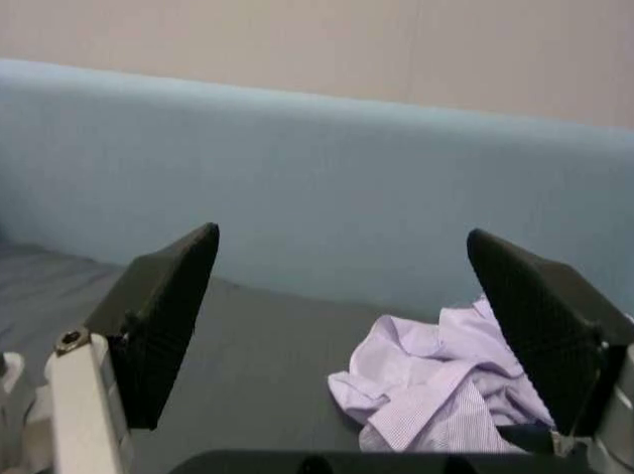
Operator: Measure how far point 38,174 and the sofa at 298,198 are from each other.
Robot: 68.8 cm
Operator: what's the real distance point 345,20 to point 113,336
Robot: 73.3 cm
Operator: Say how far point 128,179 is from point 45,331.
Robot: 31.3 cm
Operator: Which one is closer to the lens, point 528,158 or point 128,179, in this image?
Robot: Point 528,158
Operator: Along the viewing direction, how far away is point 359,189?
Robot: 74.2 cm
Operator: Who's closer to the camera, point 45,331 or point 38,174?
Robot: Point 45,331
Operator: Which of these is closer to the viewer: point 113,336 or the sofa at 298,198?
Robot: Point 113,336
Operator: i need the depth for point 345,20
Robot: 70.2 cm
